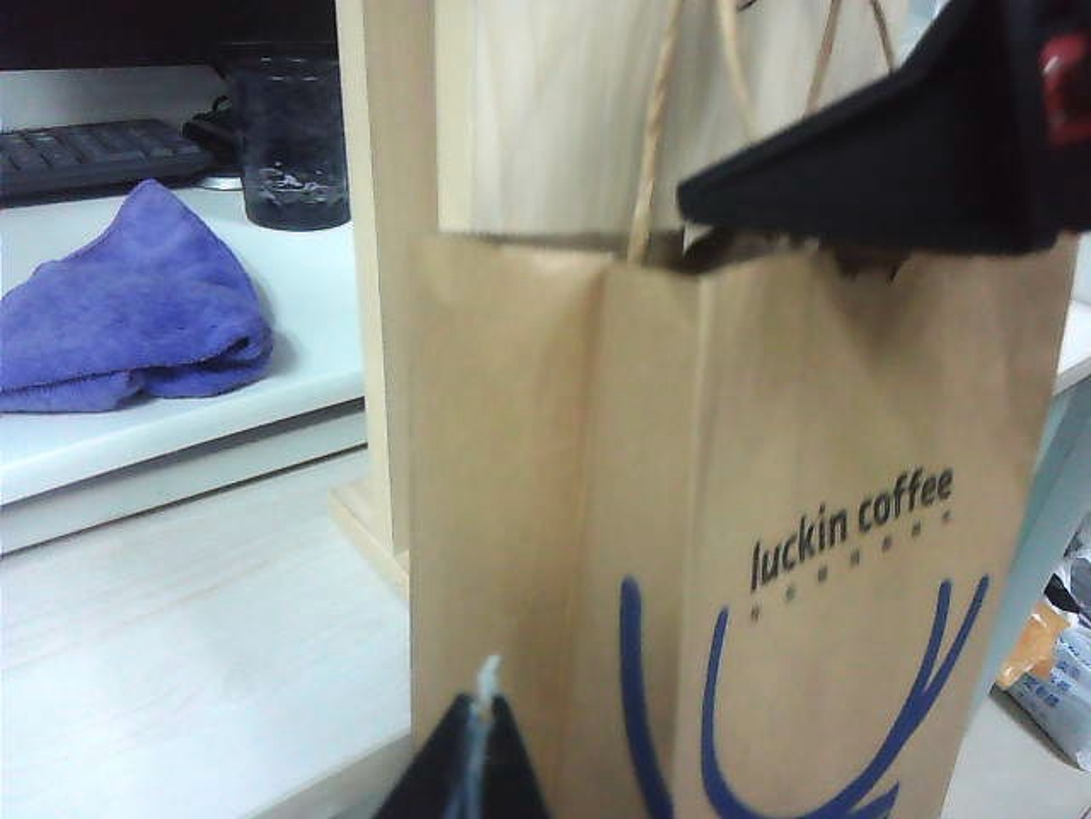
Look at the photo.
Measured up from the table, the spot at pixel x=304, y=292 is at 5.5 centimetres.
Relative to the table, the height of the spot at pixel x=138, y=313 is 9.0 centimetres.
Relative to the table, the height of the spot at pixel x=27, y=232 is 5.5 centimetres.
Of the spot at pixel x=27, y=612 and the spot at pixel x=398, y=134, the spot at pixel x=27, y=612 is lower.
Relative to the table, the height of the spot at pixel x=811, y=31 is 22.3 centimetres.
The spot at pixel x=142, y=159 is 7.9 centimetres above the table.
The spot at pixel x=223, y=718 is 0.0 centimetres above the table.
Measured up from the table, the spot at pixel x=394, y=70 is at 20.4 centimetres.
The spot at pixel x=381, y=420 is 8.0 centimetres above the table.
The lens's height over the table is 24.6 centimetres.
